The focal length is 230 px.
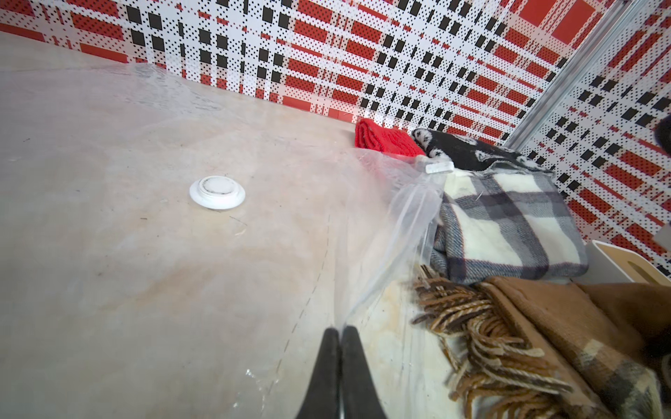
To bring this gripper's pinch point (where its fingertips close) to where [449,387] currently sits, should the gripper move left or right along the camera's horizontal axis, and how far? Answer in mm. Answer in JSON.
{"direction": "right", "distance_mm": 96}

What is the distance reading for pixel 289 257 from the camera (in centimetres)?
24.2

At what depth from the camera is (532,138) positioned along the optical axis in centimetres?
73.3

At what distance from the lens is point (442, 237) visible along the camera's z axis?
11.62 inches

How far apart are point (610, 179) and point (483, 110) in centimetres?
33.2

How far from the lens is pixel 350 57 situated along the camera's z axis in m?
0.537

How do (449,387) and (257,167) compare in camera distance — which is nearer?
(449,387)

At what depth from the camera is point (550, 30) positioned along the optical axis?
0.581 m

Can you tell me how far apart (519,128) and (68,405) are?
1011mm

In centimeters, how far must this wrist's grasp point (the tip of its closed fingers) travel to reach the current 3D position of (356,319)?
13.5

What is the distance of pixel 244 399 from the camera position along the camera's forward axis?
0.503 ft

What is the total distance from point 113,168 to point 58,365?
182 mm

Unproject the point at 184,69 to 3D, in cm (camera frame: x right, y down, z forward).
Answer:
(-31.3, -26.4, 48.0)

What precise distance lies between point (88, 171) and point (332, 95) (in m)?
0.481

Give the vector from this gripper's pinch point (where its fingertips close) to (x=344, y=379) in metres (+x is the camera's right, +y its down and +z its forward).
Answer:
(0.002, -0.003, -0.026)

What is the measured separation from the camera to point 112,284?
174 millimetres

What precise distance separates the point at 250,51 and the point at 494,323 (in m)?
0.590

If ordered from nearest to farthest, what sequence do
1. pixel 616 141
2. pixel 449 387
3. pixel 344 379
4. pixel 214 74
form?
1. pixel 344 379
2. pixel 449 387
3. pixel 214 74
4. pixel 616 141

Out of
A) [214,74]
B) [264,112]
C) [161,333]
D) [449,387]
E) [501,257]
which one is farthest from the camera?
[214,74]

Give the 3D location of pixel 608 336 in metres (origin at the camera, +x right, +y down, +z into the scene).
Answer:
(0.264, 0.119, 0.228)

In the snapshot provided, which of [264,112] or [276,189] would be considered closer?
[276,189]

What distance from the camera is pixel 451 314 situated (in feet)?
0.786

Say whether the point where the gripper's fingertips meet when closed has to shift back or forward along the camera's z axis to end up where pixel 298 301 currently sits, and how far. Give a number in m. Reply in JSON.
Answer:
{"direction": "forward", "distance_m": 0.117}

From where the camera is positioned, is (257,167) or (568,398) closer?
(568,398)

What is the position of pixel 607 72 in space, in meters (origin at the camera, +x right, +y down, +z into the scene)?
(0.679, -0.317, 0.590)

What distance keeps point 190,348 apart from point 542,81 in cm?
95.3

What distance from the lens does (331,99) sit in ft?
1.945
